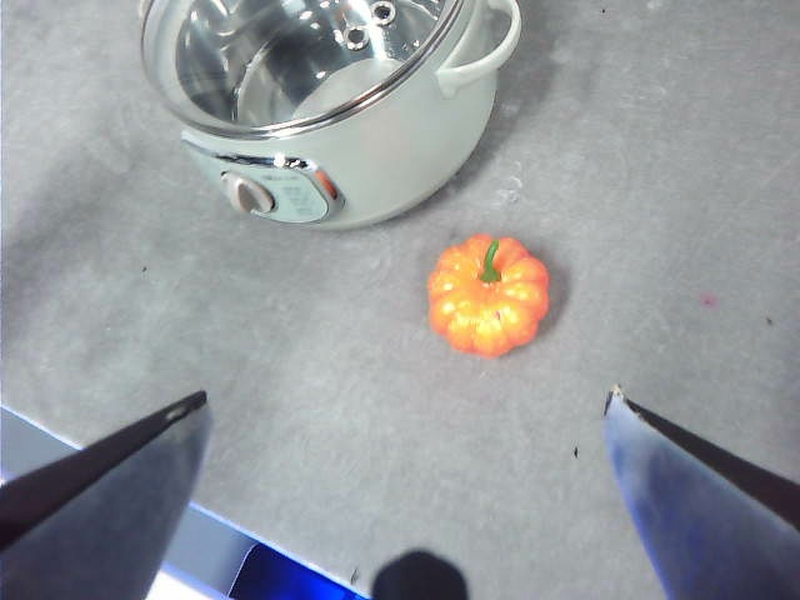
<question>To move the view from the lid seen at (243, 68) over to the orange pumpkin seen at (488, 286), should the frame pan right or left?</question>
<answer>right</answer>
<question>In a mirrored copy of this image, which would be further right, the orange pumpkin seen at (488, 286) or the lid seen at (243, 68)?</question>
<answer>the lid</answer>
